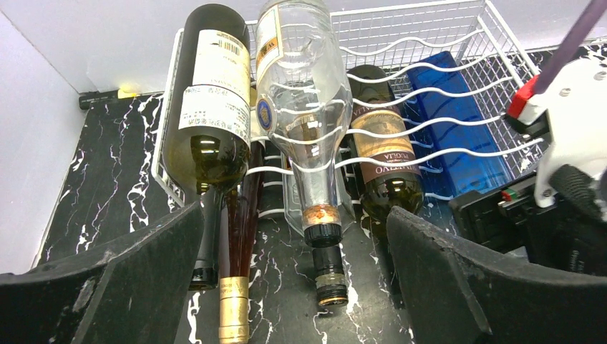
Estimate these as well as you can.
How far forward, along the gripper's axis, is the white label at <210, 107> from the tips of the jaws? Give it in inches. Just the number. 4.9
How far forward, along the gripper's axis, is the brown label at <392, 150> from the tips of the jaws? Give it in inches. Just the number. 6.2
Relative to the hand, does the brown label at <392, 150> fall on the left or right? right
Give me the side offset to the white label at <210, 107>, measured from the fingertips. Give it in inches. left 2.8
